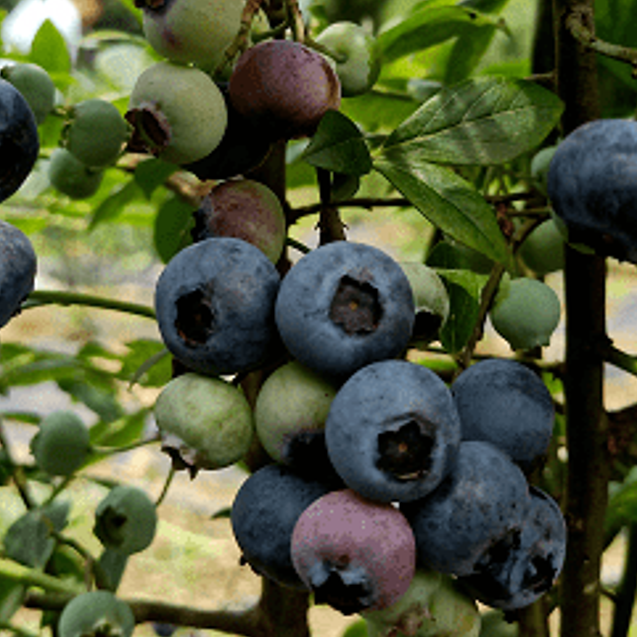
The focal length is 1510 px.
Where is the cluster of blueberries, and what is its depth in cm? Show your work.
Location: (358, 437)
Opposite edges: (167, 262), (537, 596)
Size in the image = √((537 − 167)² + (596 − 262)²) = 498 px
Physical size ≈ 4.9 cm
Depth = focal length × physical size ÷ size in the image = 1510 × 4.9 ÷ 498 = 14.9 cm
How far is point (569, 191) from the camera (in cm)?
15.2
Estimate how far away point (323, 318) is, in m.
0.146
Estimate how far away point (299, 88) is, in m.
0.164
